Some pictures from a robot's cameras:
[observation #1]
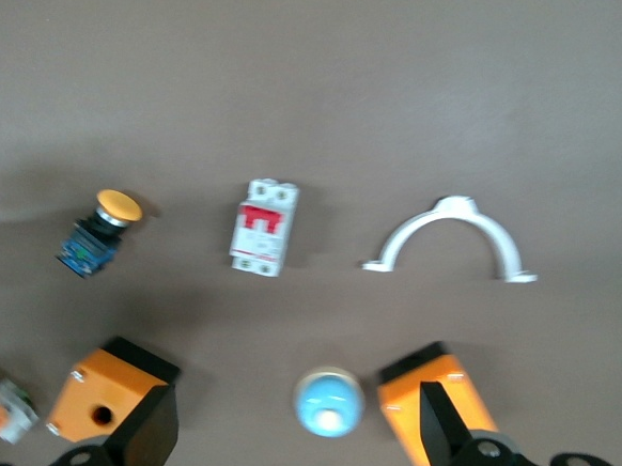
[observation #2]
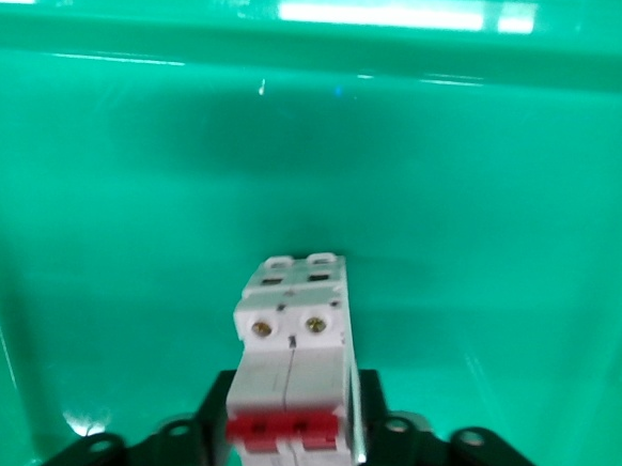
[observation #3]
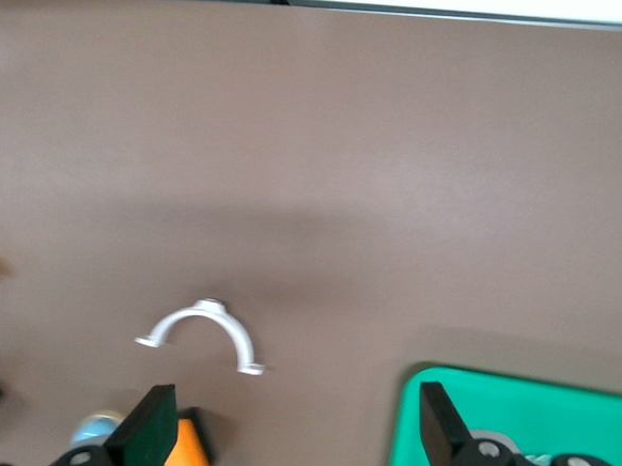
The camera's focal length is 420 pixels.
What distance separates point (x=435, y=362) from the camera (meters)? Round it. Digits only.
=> 0.48
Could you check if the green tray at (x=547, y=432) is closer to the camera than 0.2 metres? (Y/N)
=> N
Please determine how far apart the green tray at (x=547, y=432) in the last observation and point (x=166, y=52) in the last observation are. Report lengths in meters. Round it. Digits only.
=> 0.63
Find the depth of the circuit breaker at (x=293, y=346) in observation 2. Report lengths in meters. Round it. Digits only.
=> 0.14
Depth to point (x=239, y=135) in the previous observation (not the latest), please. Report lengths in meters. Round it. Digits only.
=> 0.16
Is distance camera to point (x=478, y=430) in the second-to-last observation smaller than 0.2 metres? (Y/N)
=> Y
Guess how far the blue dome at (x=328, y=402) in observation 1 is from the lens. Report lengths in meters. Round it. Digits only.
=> 0.37
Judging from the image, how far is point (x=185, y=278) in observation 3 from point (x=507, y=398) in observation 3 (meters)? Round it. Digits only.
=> 0.41
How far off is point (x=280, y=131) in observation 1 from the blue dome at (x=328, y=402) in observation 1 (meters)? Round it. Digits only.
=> 0.25
